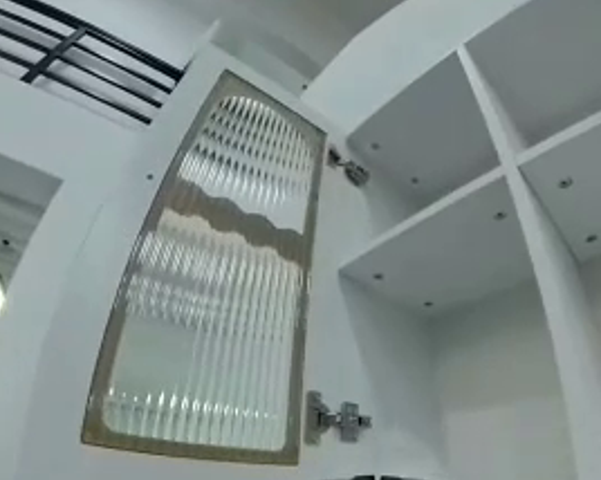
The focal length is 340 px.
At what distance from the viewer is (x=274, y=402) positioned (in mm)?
342

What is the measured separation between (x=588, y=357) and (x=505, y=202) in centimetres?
19.7

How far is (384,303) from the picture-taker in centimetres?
53.7

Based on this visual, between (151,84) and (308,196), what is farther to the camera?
(151,84)

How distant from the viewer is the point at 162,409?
0.283 meters

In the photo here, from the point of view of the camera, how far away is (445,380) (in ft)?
1.677

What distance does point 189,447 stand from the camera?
27.4 centimetres

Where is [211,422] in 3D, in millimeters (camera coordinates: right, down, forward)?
(-92, 170, 298)

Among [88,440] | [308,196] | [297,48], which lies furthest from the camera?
[297,48]

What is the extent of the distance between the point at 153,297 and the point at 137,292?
16mm

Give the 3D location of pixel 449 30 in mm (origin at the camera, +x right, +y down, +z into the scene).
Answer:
(502, -802, 1130)

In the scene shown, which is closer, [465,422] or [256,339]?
[256,339]

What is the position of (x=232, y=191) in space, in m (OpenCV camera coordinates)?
(-0.090, -0.064, 0.464)

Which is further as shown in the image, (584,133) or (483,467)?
(483,467)

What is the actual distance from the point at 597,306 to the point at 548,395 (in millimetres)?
150

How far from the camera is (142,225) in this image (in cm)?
36.9

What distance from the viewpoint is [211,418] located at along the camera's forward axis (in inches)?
11.82

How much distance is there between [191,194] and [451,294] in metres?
0.423

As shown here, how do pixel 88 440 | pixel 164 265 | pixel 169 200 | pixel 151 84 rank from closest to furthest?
1. pixel 88 440
2. pixel 164 265
3. pixel 169 200
4. pixel 151 84

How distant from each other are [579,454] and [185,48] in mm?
3862

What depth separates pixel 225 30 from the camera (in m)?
3.634

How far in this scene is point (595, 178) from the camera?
0.290m

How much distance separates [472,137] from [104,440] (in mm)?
741
